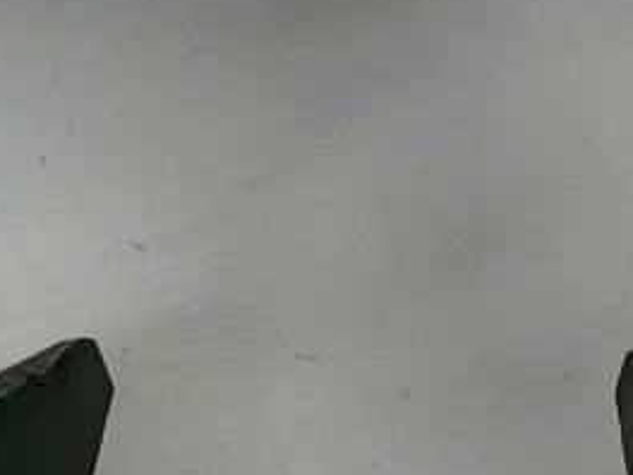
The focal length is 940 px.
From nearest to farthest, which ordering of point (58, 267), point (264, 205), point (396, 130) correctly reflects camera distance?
1. point (58, 267)
2. point (264, 205)
3. point (396, 130)

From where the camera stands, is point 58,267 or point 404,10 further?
point 404,10

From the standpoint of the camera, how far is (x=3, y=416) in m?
0.117

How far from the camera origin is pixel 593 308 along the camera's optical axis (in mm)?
319

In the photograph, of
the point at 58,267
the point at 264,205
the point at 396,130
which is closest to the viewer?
the point at 58,267

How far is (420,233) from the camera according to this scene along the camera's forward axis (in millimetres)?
301

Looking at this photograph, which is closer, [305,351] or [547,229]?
[305,351]

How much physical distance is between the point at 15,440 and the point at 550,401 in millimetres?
217

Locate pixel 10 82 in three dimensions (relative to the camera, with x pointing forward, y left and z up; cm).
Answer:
(26.5, 8.3, 4.2)

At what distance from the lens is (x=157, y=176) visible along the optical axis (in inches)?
10.75

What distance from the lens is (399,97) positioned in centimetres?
31.2

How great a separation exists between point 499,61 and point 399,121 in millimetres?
51

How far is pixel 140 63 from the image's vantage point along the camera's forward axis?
28.1 centimetres

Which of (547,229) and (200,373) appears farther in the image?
(547,229)

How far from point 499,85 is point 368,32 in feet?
0.170

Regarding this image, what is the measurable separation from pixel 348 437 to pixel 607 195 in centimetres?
13.6

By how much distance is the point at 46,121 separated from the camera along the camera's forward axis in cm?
26.5

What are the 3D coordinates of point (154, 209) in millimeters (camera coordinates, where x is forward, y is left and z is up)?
(270, 45, 8)

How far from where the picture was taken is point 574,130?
337 mm

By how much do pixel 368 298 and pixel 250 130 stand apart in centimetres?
6.2

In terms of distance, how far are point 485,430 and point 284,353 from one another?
0.229 feet

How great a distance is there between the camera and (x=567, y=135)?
33.5 cm

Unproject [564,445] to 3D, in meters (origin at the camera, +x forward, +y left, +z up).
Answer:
(0.300, -0.081, -0.068)
